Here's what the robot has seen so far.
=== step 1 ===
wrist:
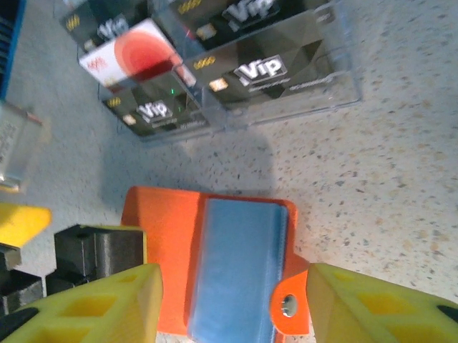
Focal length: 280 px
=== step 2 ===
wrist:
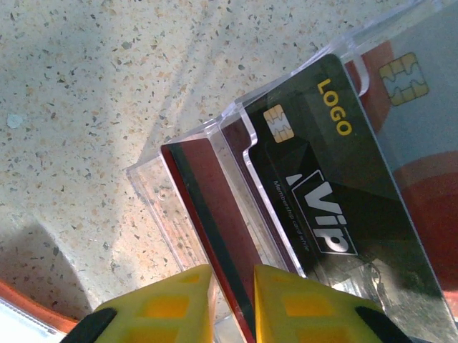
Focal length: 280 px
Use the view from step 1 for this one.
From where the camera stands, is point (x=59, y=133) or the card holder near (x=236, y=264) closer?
the card holder near (x=236, y=264)
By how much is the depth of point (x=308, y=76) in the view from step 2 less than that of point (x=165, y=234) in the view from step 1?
141 mm
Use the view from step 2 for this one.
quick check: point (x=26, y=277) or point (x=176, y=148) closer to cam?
point (x=176, y=148)
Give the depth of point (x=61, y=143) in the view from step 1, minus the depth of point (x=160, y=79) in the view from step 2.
223 mm
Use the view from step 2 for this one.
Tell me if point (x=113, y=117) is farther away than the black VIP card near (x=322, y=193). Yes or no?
yes
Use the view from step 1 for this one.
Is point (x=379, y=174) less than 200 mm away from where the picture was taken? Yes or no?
yes
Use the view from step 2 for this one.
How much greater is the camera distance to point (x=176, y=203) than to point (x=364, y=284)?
70 mm
